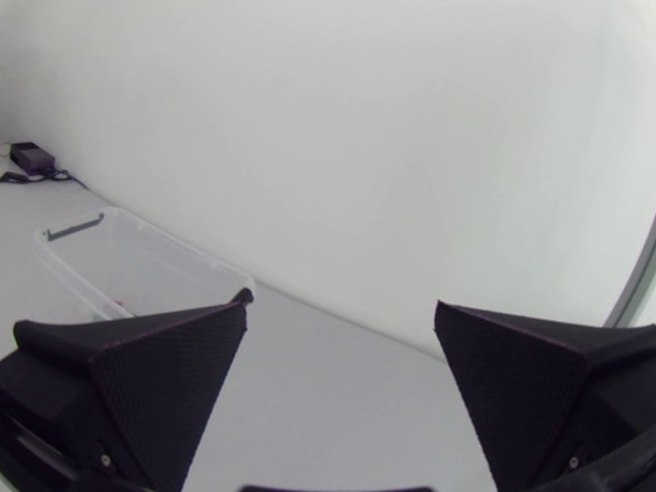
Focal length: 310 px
Q: From the camera's point of view, which is nearer: the spot at <140, 67> or the spot at <125, 295>?
A: spot at <125, 295>
Q: How far does the spot at <463, 100> lie from the point of view of this shot in millimeters? Number only.
A: 576
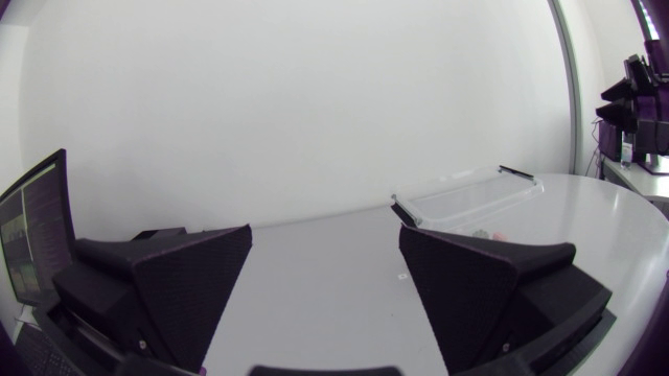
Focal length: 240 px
Q: From the camera's point of view, which is nearer: the spot at <425, 278> or the spot at <352, 113>?
A: spot at <425, 278>
Q: How far does the spot at <371, 321> lie from the point of view of this shot in millimeters? Number only.
A: 339
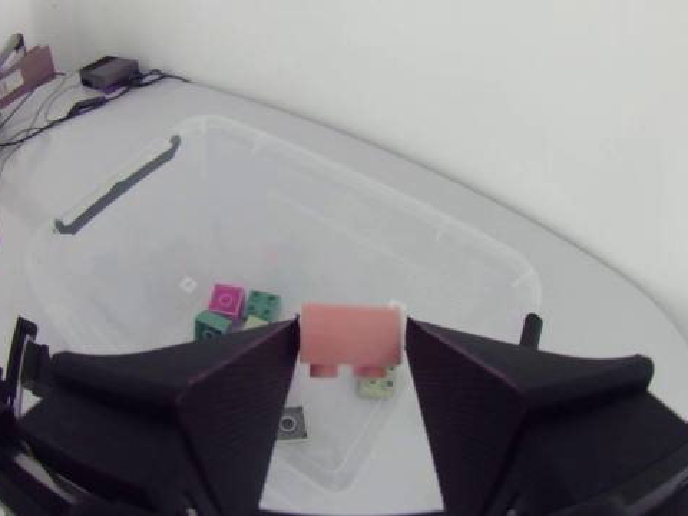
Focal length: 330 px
Q: From the camera's point of view, which is nearer: the spot at <532, 149> or the spot at <179, 141>?
A: spot at <179, 141>
Q: How far does the spot at <469, 101> lie from the point of view of this shot in millimeters? Number only.
A: 409
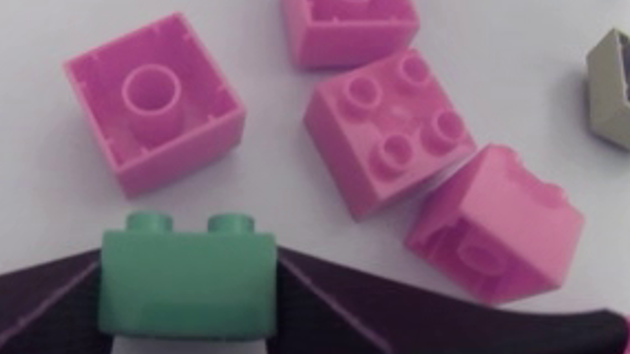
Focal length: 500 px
Q: From the camera's point of view, which is nearer: the spot at <303, 248> or the spot at <597, 36>?
A: spot at <303, 248>
Q: How far does the spot at <173, 125> lie from the point of view of this shot in millimeters? Number only.
A: 109
